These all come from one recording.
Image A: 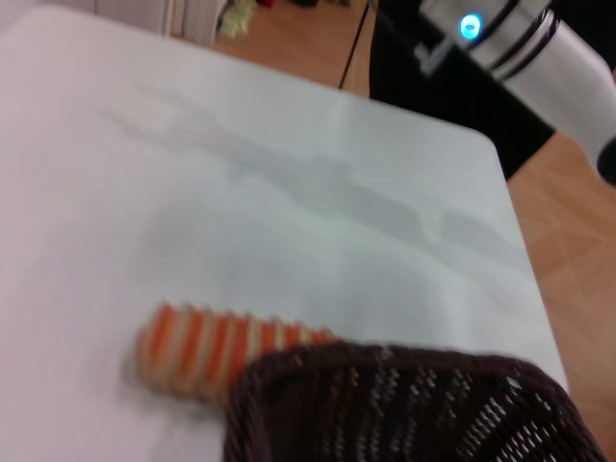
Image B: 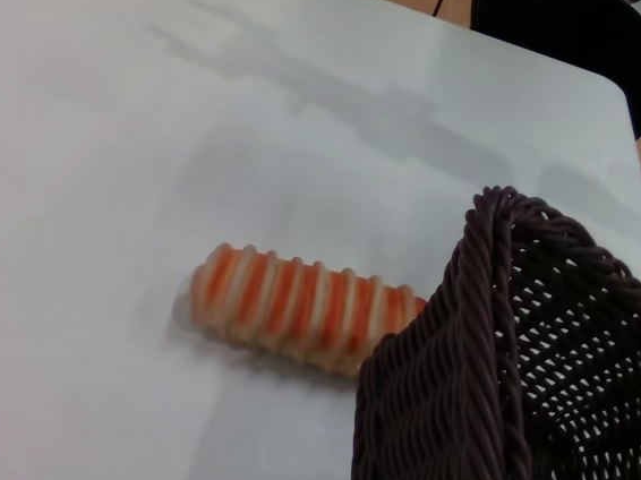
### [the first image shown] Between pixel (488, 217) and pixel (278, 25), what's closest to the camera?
Pixel (488, 217), I think.

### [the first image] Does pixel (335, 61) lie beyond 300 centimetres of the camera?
No.

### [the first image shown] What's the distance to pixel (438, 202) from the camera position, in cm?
That's 66.8 centimetres.

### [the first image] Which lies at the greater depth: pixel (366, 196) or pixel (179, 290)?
Pixel (366, 196) is the farther one.

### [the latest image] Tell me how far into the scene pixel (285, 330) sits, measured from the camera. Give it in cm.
Roughly 35.3 centimetres from the viewpoint.

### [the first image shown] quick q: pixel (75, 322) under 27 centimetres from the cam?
No.

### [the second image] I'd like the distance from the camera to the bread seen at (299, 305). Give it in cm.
The camera is 35.6 centimetres from the bread seen at (299, 305).

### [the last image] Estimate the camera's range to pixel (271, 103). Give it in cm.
The camera is 52.9 centimetres from pixel (271, 103).

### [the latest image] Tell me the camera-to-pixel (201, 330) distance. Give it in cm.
That's 37.4 centimetres.

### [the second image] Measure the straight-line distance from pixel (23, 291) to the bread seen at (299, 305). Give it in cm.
14.6 centimetres

